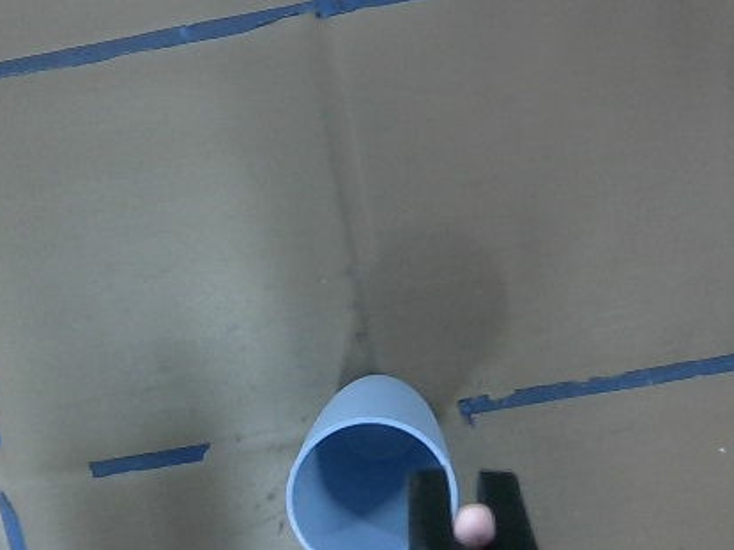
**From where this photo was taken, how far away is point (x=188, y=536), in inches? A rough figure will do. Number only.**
20

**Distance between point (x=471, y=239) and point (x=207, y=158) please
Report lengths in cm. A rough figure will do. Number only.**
16

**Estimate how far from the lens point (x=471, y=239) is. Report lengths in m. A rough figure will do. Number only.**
0.46

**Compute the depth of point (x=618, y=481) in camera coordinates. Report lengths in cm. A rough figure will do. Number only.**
48

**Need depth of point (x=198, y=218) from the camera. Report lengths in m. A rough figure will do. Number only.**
0.47

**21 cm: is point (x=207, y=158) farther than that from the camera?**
Yes

